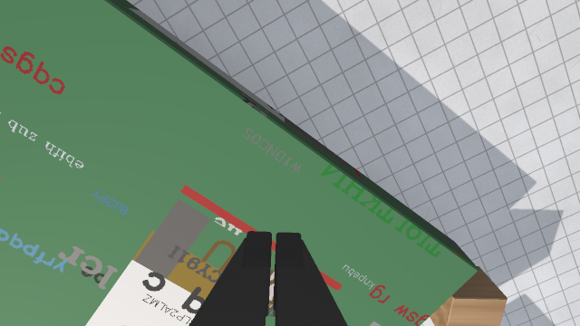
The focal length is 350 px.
Q1. From where this photo was taken, how far away is the box at (176, 184)?
A: 0.086 meters
B: 0.053 meters
C: 0.032 meters
D: 0.142 meters
A1. D

Q2. From where this photo was taken, how far away is the block at (472, 304)?
A: 0.075 meters
B: 0.164 meters
C: 0.357 meters
D: 0.778 meters
A2. B

Q3. From where this photo was taken, how far away is the spot at (104, 246)?
A: 0.105 meters
B: 0.150 meters
C: 0.215 meters
A3. B

Q4. From where this photo was taken, how far away is the spot at (510, 174)?
A: 0.172 meters
B: 0.107 meters
A4. A

Q5. From where this photo was taken, how far away is the spot at (459, 316)?
A: 0.079 meters
B: 0.166 meters
A5. B

